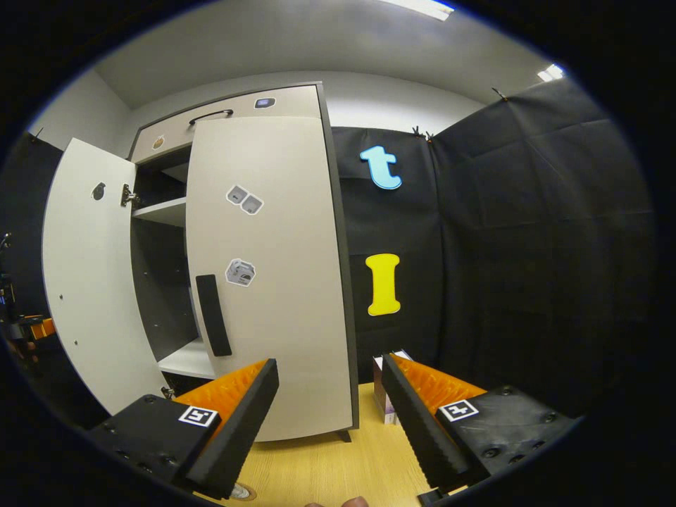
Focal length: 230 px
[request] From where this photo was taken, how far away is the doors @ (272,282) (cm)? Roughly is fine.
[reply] 38 cm
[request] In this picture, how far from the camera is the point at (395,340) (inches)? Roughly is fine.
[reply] 41 in
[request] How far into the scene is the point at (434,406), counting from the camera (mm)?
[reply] 73 mm
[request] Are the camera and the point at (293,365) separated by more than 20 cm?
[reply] yes
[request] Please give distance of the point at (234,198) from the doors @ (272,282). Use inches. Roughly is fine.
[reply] 7 in
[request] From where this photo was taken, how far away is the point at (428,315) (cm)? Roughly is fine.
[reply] 108 cm
